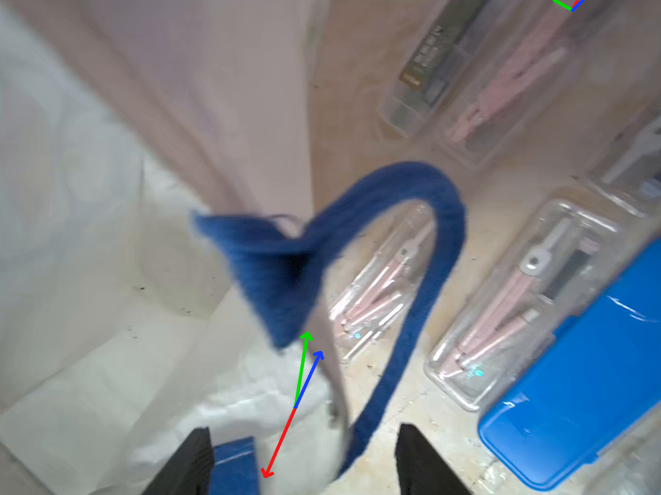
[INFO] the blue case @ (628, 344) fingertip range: 20 cm
